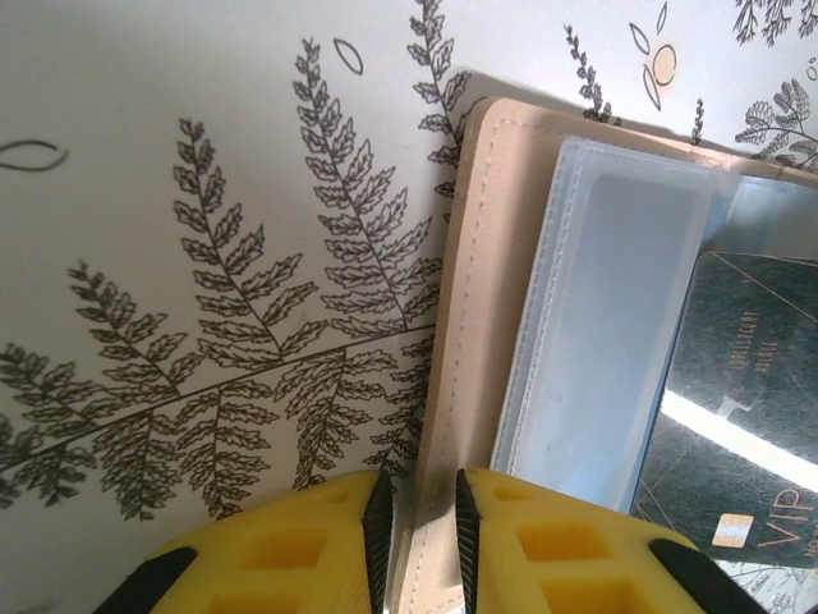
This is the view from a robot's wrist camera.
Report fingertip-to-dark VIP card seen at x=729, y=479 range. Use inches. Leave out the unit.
3.4
